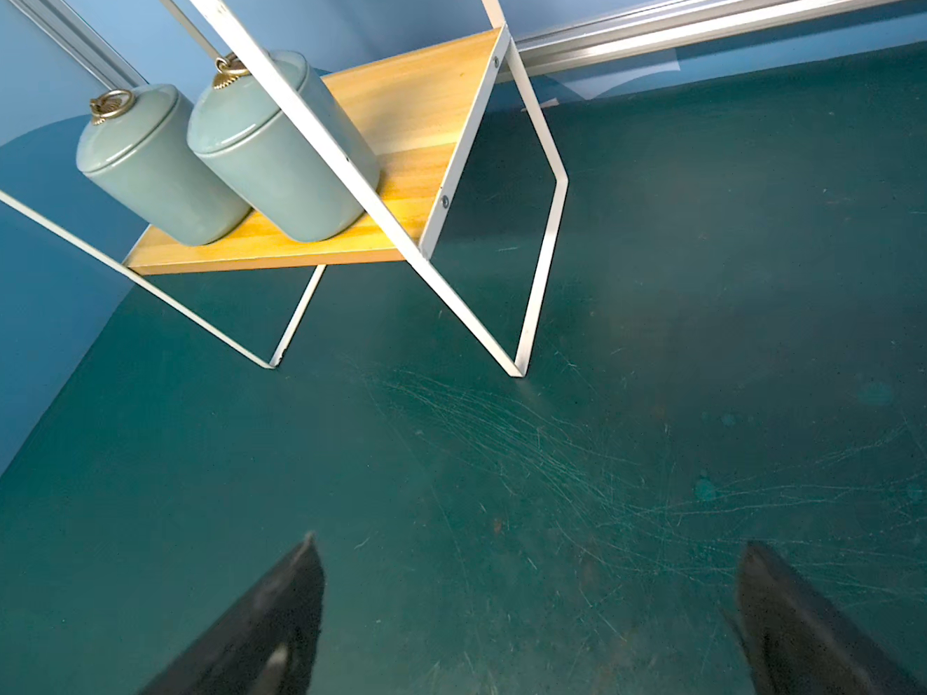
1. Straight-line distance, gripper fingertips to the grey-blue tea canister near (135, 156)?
0.343 m from the fingertips.
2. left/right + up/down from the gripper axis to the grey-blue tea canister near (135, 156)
Move the gripper 0.242 m left and 0.039 m up.
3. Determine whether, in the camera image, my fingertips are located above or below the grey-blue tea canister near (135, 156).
In the camera image, the fingertips are below the grey-blue tea canister near (135, 156).
